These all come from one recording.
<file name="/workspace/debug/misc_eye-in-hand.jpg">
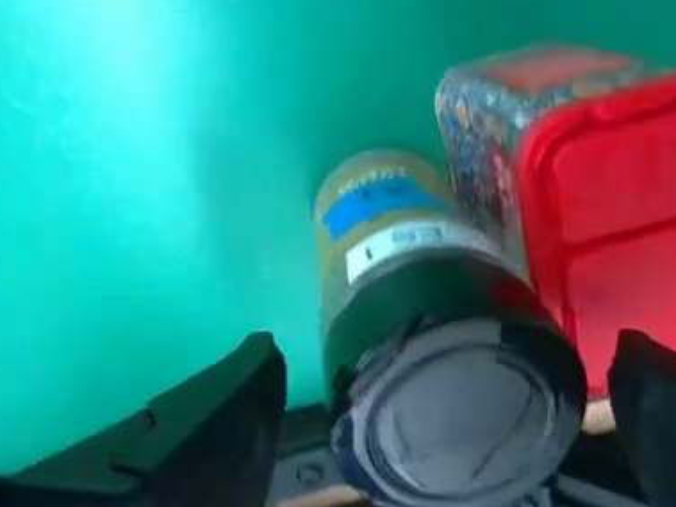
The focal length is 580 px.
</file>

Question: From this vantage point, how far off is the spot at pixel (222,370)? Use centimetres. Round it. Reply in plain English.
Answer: Maybe 9 centimeters.

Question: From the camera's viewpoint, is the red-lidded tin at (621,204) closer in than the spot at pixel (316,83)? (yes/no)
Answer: yes

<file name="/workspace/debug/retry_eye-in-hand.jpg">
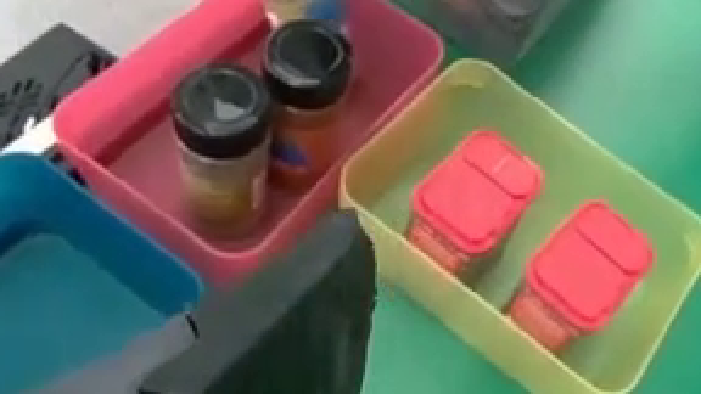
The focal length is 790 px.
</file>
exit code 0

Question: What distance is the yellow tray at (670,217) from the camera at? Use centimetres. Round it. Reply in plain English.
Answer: It's 44 centimeters away.

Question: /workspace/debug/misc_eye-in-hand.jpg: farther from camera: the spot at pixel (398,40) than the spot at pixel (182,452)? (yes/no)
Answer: yes

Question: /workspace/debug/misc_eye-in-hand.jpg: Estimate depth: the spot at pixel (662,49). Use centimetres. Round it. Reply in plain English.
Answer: Somewhere near 18 centimeters.

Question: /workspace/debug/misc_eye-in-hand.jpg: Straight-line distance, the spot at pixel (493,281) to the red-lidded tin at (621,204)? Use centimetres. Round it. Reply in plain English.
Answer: About 3 centimeters, straight-line.

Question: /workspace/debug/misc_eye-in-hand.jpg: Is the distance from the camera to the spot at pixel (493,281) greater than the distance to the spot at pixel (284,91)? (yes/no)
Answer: no

